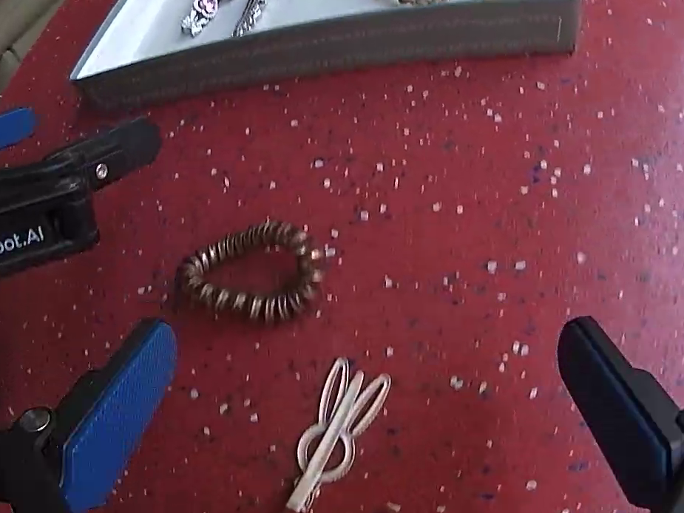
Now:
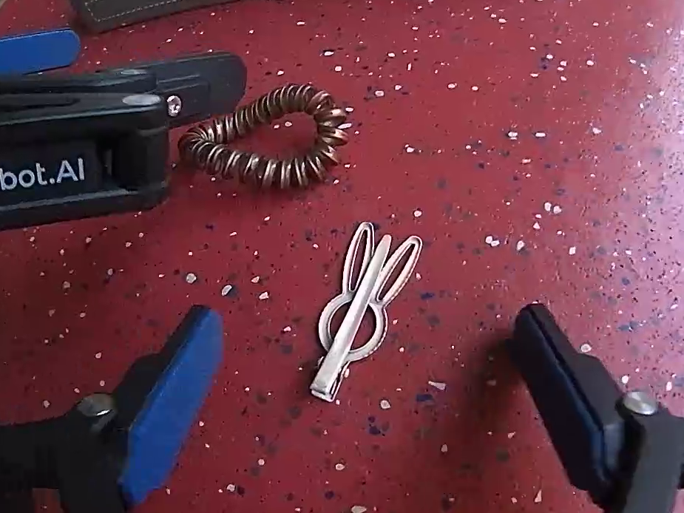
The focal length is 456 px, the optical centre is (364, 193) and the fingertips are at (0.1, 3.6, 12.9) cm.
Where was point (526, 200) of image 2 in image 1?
[495, 340]
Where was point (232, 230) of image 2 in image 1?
[228, 354]
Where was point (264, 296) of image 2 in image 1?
[254, 418]
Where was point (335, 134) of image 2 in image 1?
[314, 275]
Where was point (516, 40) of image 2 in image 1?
[510, 144]
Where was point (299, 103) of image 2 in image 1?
[280, 239]
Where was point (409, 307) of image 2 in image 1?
[375, 437]
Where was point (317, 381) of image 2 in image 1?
[292, 499]
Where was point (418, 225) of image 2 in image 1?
[388, 364]
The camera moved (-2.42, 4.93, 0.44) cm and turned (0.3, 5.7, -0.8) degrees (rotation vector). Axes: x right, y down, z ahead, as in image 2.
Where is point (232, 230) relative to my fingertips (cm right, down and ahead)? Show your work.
Match in image 1: (228, 354)
Lens distortion: too large to triangulate
Estimated depth ≈ 15.1 cm
Right of the camera = (x - centre x) * depth / focal length = (232 - 364) * 15.1 / 456 = -4.4 cm
Down from the camera = (y - centre y) * depth / focal length = (230 - 193) * 15.1 / 456 = 1.2 cm
From the fingertips = (right, down, depth) - fingertips = (-4.4, 1.2, 15.1) - (0.1, 3.6, 12.9) = (-4.5, -2.4, 2.2) cm
Is that point where the fingertips would close? no
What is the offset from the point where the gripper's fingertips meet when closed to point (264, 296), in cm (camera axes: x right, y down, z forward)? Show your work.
Match in image 1: (254, 418)
Lens distortion: too large to triangulate
Estimated depth ≈ 13.7 cm
Right of the camera = (x - centre x) * depth / focal length = (264 - 364) * 13.7 / 456 = -3.0 cm
Down from the camera = (y - centre y) * depth / focal length = (296 - 193) * 13.7 / 456 = 3.1 cm
From the fingertips = (right, down, depth) - fingertips = (-3.0, 3.1, 13.7) - (0.1, 3.6, 12.9) = (-3.1, -0.5, 0.8) cm
Is that point where the fingertips would close? maybe
